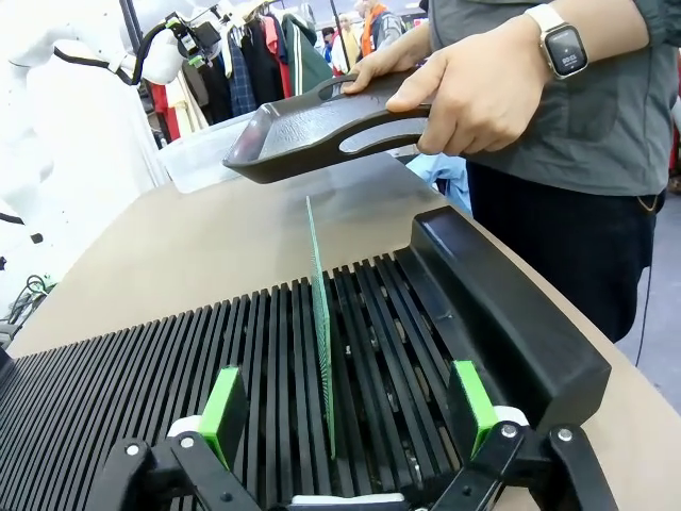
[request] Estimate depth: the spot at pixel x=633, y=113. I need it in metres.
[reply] About 0.270 m from the camera.
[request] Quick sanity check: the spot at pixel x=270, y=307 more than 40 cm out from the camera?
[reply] no
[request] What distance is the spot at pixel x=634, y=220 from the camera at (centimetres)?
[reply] Around 32.9 cm.
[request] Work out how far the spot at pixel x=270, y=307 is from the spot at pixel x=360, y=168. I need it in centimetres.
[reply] About 36.0 cm.
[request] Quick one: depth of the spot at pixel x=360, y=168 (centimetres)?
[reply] Somewhere near 57.0 cm.
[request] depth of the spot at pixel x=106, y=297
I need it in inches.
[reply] Roughly 15.8 in from the viewpoint.
